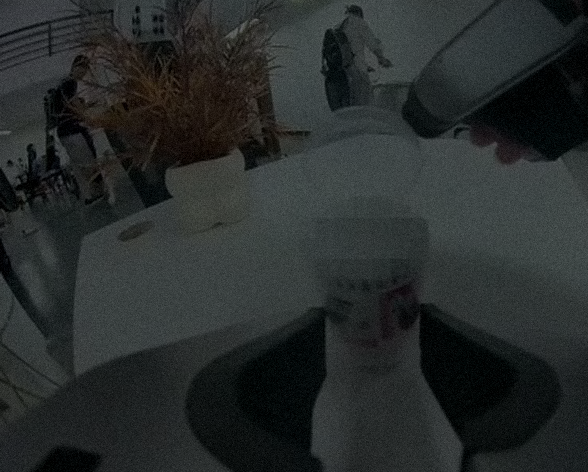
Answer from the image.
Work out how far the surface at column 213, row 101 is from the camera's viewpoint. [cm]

22.2cm.

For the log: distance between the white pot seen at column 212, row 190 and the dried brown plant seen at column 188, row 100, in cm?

10.2cm.

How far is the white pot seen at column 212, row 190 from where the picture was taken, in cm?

28.0cm.

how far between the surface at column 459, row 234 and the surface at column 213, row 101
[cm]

27.7cm.

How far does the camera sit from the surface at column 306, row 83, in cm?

358.7cm.

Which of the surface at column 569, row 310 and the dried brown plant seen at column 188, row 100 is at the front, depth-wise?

The surface at column 569, row 310.

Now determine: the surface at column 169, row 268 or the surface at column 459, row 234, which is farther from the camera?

The surface at column 169, row 268.

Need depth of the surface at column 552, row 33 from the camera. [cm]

2.9cm.

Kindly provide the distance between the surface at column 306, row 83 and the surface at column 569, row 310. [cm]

438.4cm.

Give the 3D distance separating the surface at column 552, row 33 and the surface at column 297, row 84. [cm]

453.3cm.

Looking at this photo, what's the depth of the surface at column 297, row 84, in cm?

375.5cm.

